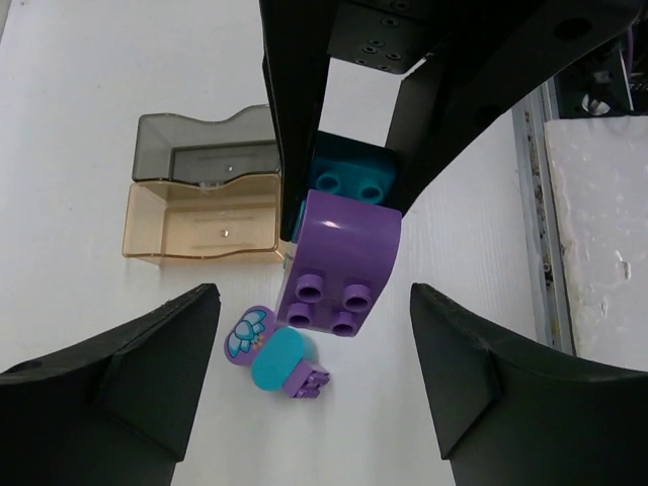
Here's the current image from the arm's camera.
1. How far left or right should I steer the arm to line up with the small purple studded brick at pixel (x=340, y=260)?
Roughly 1.0 centimeters right for the small purple studded brick at pixel (x=340, y=260).
